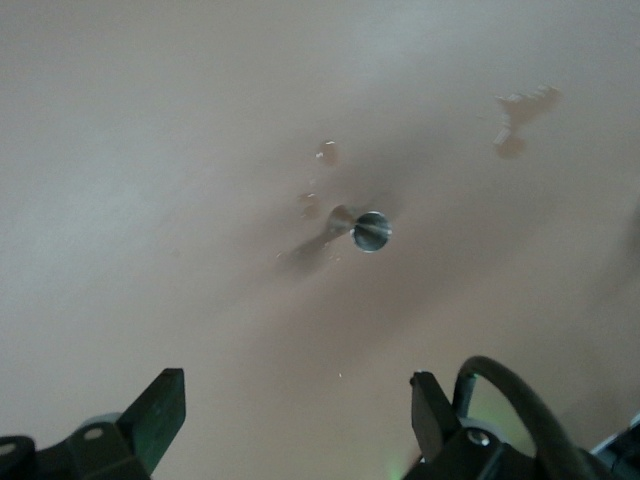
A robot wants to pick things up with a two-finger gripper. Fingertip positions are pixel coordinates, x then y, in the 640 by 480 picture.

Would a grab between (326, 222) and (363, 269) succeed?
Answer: No

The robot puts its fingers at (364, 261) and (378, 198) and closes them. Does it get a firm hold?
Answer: Yes

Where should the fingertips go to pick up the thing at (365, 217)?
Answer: [[354, 254], [374, 203]]

